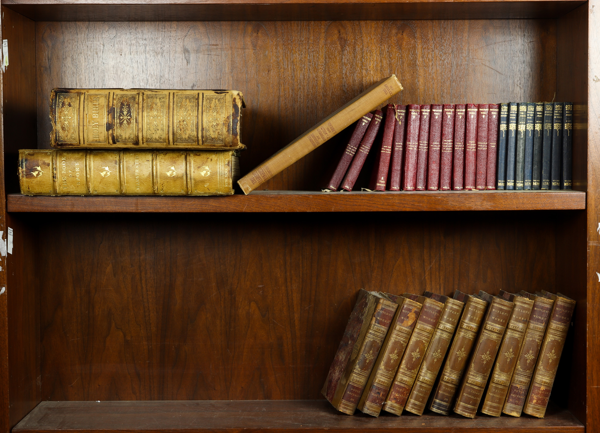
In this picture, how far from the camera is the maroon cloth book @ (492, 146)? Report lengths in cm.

117.9

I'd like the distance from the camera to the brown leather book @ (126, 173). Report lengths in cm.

110.6

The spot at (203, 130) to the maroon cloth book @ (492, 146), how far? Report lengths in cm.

48.6

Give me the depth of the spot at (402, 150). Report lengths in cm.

118.1

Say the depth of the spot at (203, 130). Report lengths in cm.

108.5

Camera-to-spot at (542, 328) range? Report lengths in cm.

117.2

